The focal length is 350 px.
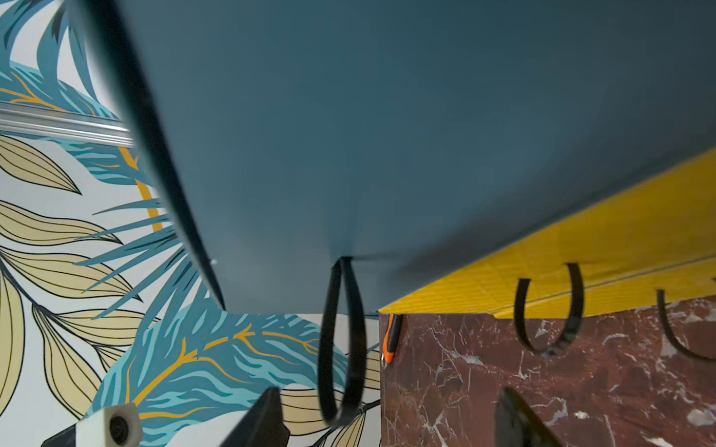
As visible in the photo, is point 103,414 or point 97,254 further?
point 97,254

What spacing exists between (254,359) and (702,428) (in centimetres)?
61.2

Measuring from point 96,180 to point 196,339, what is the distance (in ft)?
1.08

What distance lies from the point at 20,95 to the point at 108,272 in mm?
321

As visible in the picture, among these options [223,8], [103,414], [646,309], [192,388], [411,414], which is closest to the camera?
[223,8]

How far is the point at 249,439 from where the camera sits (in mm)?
79

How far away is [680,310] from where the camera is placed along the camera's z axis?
17.2cm

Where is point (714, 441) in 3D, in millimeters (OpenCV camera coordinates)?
(171, 98, 157)

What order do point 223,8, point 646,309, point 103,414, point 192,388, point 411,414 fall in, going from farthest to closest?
point 192,388 → point 411,414 → point 103,414 → point 646,309 → point 223,8

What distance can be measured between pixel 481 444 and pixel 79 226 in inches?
27.49

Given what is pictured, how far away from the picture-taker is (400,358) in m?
0.53

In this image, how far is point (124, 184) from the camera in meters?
0.68

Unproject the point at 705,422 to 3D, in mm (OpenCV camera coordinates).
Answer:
(171, 91, 160)

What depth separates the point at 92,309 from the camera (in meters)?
0.61

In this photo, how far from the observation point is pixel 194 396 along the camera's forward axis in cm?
60.6

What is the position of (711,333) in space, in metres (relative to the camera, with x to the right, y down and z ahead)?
(0.175, 0.051, 0.159)

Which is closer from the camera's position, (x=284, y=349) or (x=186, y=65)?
(x=186, y=65)

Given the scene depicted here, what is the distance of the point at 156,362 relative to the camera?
60.8 cm

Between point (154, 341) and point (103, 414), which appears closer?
point (103, 414)

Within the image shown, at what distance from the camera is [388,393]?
1.870ft

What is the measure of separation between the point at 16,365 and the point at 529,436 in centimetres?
73.8

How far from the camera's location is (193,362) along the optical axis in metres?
0.62

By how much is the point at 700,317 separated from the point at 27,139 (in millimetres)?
926
